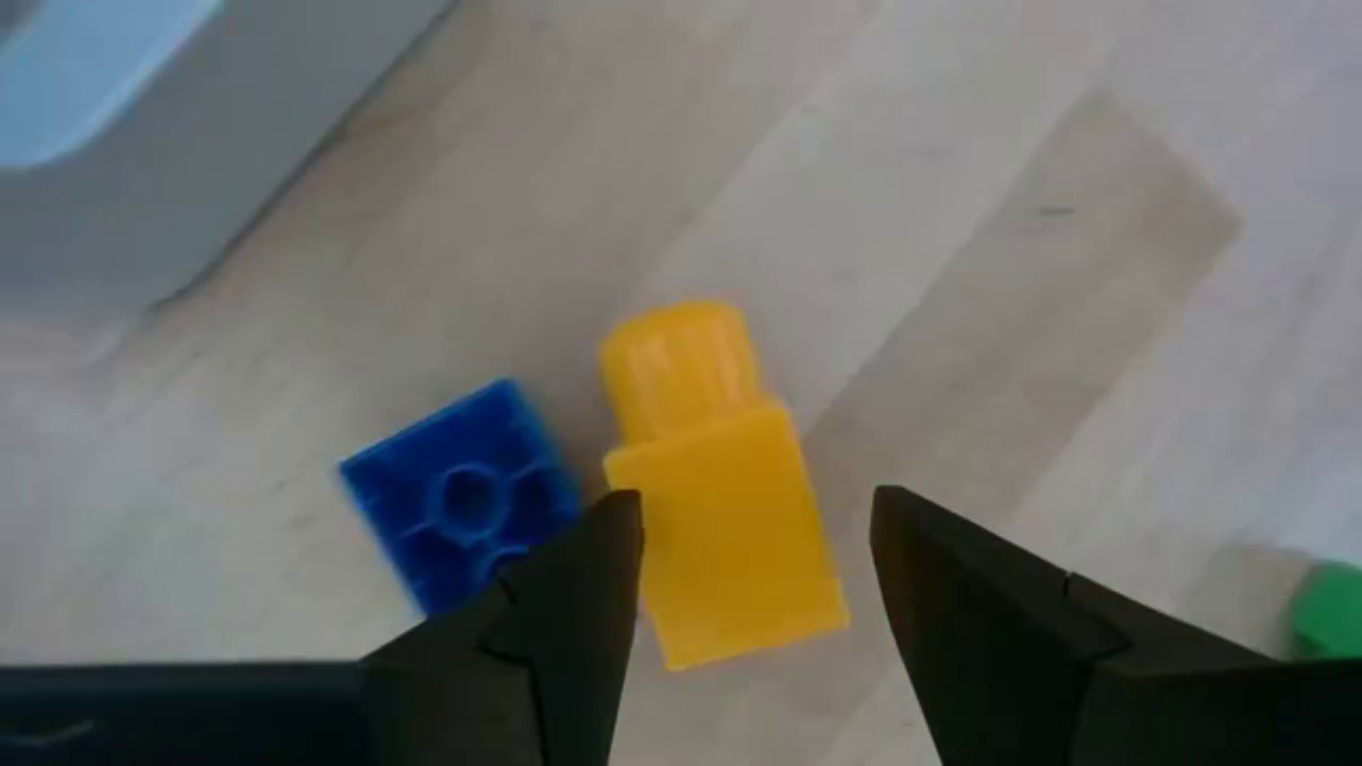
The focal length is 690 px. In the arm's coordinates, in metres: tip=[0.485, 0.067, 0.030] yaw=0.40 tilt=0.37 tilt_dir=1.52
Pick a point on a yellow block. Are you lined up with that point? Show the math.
Yellow block: at (713, 501)
Going straight down, the gripper lands at: (750, 510)
Error right in the picture ≈ -0.007 m
Error up in the picture ≈ 0.002 m
Picture right, in the arm's axes = (cos(yaw), sin(yaw)) = (cos(0.40), sin(0.40)) = (0.921, 0.389)
Picture up, in the arm's axes = (-sin(yaw), cos(yaw)) = (-0.389, 0.921)
Move = error right * picture right + error up * picture up = -0.007 * (0.921, 0.389) + 0.002 * (-0.389, 0.921) = (-0.007, -0.001) m
Target = tip + move = (0.485, 0.067) + (-0.007, -0.001) = (0.478, 0.066) m
Distance to move = sqrt((-0.007)^2 + (-0.001)^2) = 0.007 m
Lined up (within 0.02 m)? 0.007 < 0.02, so yes
